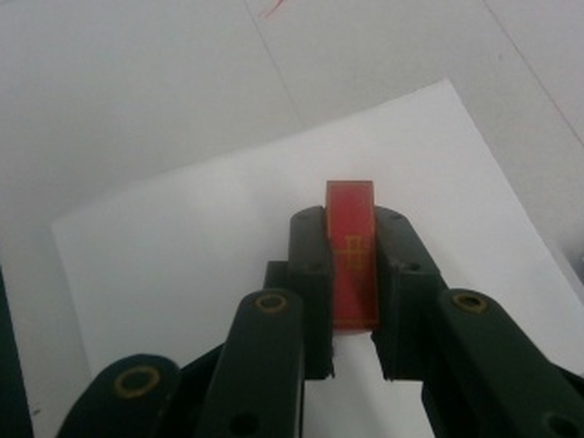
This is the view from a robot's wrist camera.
Check whether the camera can see a white paper sheet. Reply YES or NO. YES
Locate a red stamp block and estimate the distance from the camera (mm). It may not be in the frame, in which case answer "missing". (353,249), 90mm
